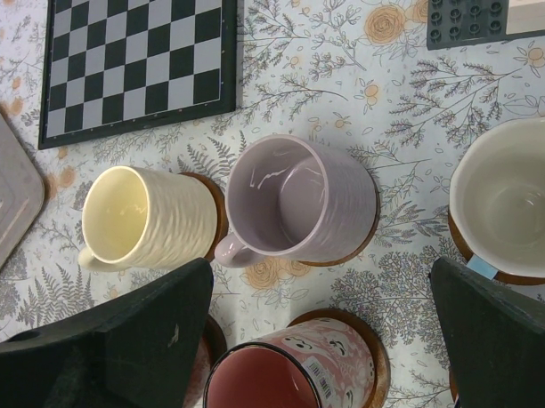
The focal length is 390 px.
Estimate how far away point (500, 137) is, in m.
0.208
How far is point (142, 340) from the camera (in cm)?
9.2
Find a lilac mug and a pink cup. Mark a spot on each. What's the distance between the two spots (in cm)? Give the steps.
Lilac mug: pixel (299, 191), depth ≈ 37.5 cm
Pink cup: pixel (315, 357), depth ≈ 24.6 cm
Offset in the image plane ≈ 11.7 cm
Depth offset = 37.5 - 24.6 = 12.9 cm
Distance = √(offset in the image plane² + depth offset²) = √(11.7² + 12.9²) = 17.4 cm
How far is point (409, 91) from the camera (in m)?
0.350
